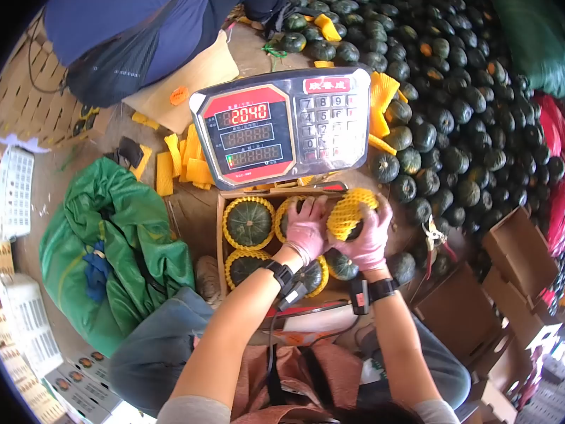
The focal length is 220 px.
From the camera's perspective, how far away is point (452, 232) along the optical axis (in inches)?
25.17

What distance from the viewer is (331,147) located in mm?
297

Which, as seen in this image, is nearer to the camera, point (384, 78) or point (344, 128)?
point (344, 128)

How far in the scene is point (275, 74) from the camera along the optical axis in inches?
8.86

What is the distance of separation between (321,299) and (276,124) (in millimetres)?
386

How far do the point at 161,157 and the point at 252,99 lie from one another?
52.7 cm

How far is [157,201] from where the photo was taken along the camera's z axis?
0.580m

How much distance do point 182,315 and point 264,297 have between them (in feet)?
0.780

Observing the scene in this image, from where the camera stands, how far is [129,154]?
605 mm

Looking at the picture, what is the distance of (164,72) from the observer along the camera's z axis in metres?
0.354

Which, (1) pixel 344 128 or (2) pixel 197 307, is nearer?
(1) pixel 344 128

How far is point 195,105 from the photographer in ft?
0.778

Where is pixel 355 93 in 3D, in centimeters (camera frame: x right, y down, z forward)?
(9.3, -15.7, 24.4)

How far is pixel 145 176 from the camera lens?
0.636 meters

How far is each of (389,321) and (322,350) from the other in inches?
11.77

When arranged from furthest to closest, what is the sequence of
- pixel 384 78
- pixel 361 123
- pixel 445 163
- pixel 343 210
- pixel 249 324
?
pixel 445 163 > pixel 384 78 > pixel 343 210 > pixel 249 324 > pixel 361 123

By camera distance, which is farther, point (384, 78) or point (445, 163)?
point (445, 163)

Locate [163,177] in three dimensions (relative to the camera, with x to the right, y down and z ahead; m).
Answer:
(-0.381, -0.109, 0.612)

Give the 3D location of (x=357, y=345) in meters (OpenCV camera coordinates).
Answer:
(0.213, 0.391, 0.517)

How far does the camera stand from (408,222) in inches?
24.94

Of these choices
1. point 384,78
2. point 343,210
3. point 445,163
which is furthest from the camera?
point 445,163

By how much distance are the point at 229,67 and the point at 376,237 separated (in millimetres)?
673

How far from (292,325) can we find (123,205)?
2.007ft
